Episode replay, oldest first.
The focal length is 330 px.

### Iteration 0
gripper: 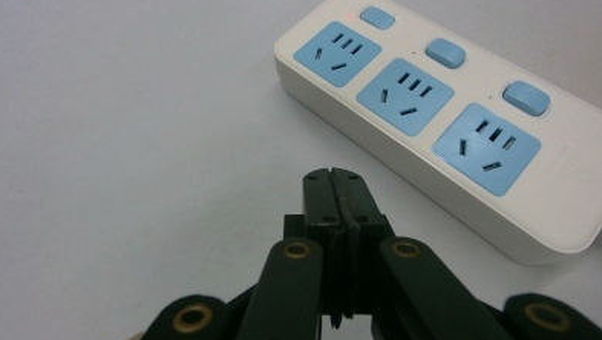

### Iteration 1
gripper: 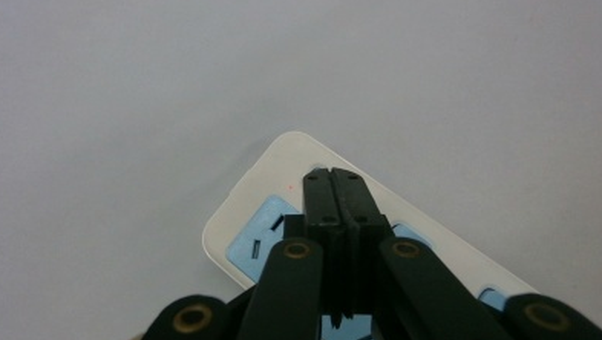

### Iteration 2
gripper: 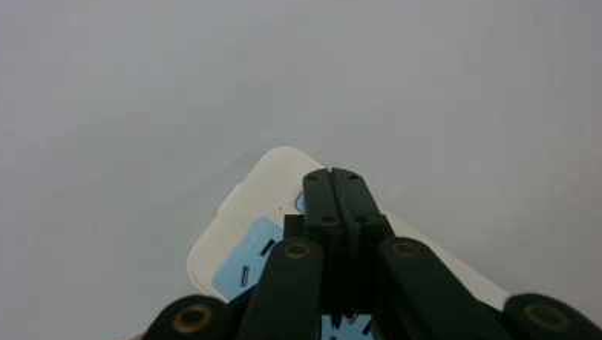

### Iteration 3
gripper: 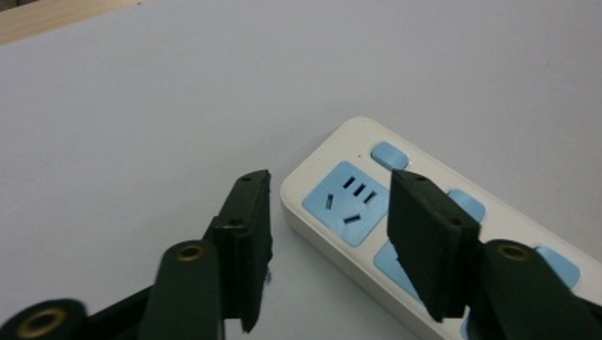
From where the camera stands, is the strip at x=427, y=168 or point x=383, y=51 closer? strip at x=427, y=168
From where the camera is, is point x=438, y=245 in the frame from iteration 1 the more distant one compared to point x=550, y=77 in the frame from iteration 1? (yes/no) No
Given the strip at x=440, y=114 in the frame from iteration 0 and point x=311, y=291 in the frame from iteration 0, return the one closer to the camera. point x=311, y=291 in the frame from iteration 0
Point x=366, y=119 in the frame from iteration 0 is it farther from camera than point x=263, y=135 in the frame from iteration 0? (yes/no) No
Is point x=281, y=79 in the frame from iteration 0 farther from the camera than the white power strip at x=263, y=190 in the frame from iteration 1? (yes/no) Yes
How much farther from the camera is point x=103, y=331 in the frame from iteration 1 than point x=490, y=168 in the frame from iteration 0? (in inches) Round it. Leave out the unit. 1
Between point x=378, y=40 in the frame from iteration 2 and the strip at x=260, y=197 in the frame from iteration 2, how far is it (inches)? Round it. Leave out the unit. 5
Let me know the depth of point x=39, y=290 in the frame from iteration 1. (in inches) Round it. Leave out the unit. 7
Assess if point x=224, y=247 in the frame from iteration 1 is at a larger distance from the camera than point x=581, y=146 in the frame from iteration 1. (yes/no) No
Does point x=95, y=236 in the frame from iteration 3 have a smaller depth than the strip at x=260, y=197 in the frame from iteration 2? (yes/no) No
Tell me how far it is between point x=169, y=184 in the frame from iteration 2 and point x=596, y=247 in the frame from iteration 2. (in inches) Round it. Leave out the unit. 8
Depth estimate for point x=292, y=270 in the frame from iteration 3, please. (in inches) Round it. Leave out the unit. 7
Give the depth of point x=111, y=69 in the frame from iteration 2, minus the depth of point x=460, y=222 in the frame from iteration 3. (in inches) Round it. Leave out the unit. 5
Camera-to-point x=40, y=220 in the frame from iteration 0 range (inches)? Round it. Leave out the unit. 7
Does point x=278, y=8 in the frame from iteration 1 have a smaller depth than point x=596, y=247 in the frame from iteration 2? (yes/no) No
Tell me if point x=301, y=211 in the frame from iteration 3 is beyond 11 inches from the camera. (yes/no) No
